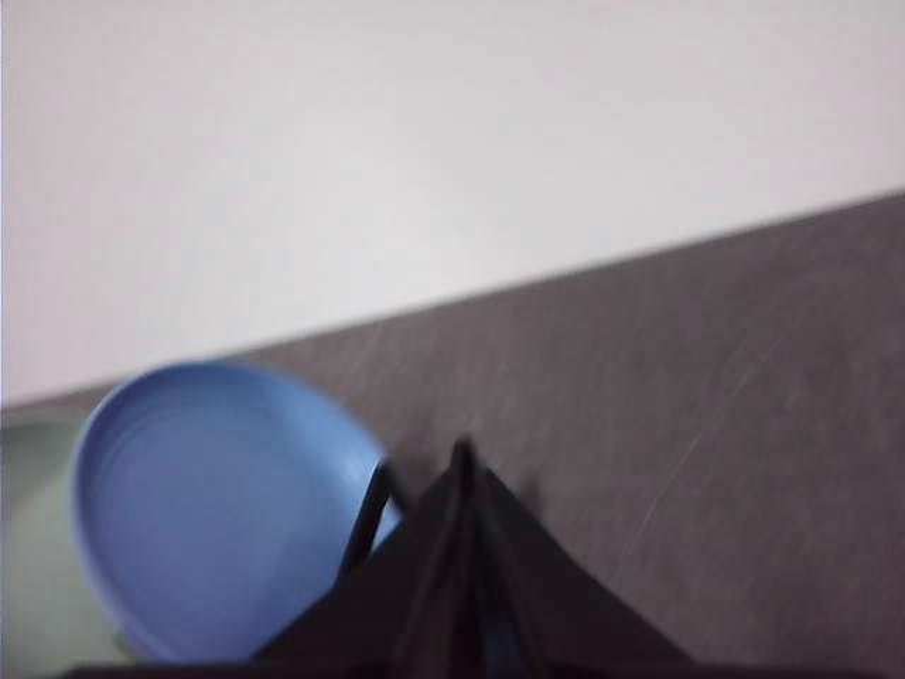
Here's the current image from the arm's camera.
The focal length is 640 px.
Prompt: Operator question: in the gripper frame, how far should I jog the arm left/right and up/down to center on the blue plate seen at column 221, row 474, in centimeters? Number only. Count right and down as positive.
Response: [-13.5, 12.8]

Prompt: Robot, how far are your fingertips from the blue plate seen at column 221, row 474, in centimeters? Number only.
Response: 27.4

